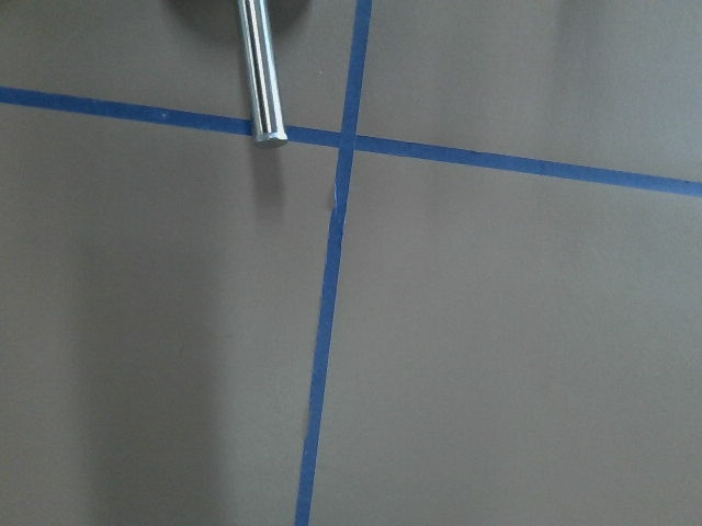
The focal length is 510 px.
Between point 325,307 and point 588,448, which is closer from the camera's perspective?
point 325,307

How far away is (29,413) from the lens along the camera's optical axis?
12.91 inches

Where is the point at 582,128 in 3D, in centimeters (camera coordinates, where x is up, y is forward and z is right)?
(9.2, 35.2, 16.0)

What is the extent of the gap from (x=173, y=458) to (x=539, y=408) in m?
0.257

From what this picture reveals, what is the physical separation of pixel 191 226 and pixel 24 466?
19.2 centimetres

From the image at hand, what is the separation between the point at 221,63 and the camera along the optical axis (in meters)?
0.323

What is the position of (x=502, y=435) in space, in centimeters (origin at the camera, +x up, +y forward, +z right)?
(-12.5, 36.4, 10.8)

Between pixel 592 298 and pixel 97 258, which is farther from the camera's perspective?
pixel 592 298

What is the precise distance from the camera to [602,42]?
349 millimetres

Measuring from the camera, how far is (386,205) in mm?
342

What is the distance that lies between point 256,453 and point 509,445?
180mm

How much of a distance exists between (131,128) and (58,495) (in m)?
0.246

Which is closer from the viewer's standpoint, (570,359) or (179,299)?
(179,299)

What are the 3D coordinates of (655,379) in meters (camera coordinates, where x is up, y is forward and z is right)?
(-0.087, 0.373, 0.223)

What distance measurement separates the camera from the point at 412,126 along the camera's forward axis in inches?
13.36

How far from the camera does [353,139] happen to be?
336mm

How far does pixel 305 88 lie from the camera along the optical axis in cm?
33.0

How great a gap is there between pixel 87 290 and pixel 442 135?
25.4 centimetres

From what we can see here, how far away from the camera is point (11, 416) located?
32.7 centimetres

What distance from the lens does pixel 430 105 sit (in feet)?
1.114

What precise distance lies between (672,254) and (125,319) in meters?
0.384
